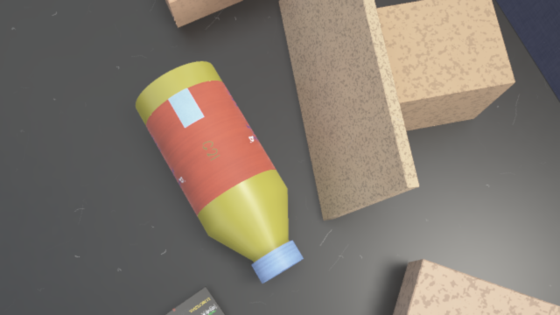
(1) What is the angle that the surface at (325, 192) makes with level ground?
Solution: 66°
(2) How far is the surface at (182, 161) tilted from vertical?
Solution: 47°
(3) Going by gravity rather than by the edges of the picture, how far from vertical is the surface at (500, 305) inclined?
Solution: 90°
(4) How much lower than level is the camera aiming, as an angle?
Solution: 77°
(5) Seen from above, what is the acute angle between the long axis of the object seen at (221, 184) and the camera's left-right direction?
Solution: 59°
